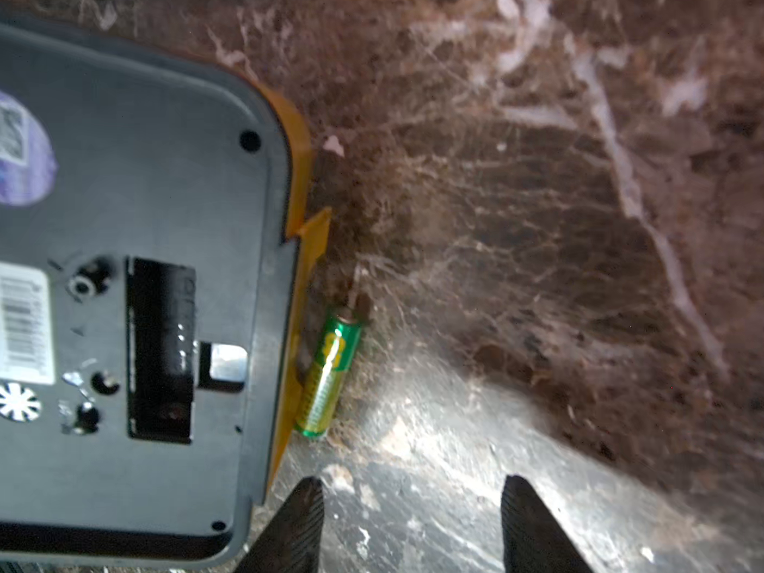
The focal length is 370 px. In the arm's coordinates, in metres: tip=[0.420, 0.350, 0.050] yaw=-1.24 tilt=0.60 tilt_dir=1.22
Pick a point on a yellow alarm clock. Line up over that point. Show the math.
Yellow alarm clock: pixel (161, 163)
Going straight down, the gripper lands at: (454, 437)
Gap right in the picture ≈ -0.047 m
Gap up in the picture ≈ 0.076 m
Picture right, in the arm's axes = (cos(yaw), sin(yaw)) = (cos(-1.24), sin(-1.24)) = (0.325, -0.946)
Picture up, in the arm's axes = (-sin(yaw), cos(yaw)) = (0.946, 0.325)
Move = gap right × picture right + gap up × picture up = -0.047 × (0.325, -0.946) + 0.076 × (0.946, 0.325) = (0.057, 0.069) m
Goal = tip + move = (0.420, 0.350) + (0.057, 0.069) = (0.477, 0.419) m
Distance to move = √(0.057² + 0.069²) = 0.089 m
Lined up already (within 0.02 m)? 0.089 ≥ 0.02, so no
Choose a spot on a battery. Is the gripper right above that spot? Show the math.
Battery: pixel (328, 376)
Going straight down, the gripper lands at: (454, 437)
Gap right in the picture ≈ -0.043 m
Gap up in the picture ≈ 0.016 m
Picture right, in the arm's axes = (cos(yaw), sin(yaw)) = (cos(-1.24), sin(-1.24)) = (0.325, -0.946)
Picture up, in the arm's axes = (-sin(yaw), cos(yaw)) = (0.946, 0.325)
Move = gap right × picture right + gap up × picture up = -0.043 × (0.325, -0.946) + 0.016 × (0.946, 0.325) = (0.001, 0.046) m
Goal = tip + move = (0.420, 0.350) + (0.001, 0.046) = (0.421, 0.396) m
Distance to move = √(0.001² + 0.046²) = 0.046 m
Lined up (within 0.02 m)? 0.046 ≥ 0.02, so no
